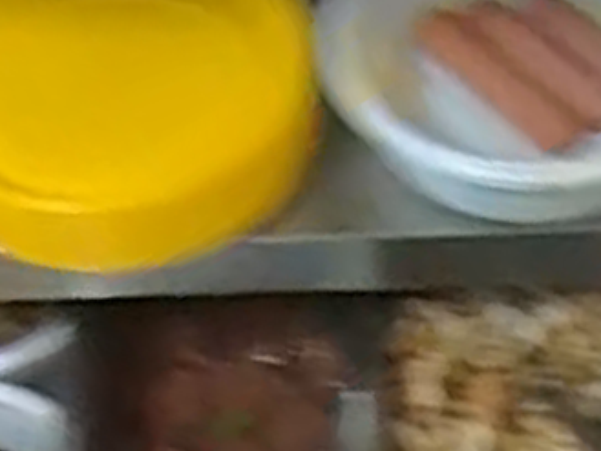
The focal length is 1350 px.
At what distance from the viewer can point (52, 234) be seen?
0.57 meters

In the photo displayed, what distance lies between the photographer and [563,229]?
0.57 meters

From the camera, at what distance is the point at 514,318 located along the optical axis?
0.71 meters

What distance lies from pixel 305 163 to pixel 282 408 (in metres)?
0.23

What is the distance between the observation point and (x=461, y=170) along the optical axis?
54.4 cm

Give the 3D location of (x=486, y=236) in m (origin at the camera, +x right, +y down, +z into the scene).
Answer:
(0.080, 0.004, 0.577)

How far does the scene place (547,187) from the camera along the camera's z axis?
55.4cm

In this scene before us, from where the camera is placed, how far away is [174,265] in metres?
0.59

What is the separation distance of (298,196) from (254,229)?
2.4 cm

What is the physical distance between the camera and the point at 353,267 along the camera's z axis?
1.997ft

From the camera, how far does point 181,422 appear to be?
0.79 meters

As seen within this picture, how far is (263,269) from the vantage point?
0.60 metres

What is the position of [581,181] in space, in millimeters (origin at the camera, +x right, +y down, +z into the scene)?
(116, -19, 553)

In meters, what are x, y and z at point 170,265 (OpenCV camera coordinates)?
(-0.054, 0.018, 0.588)
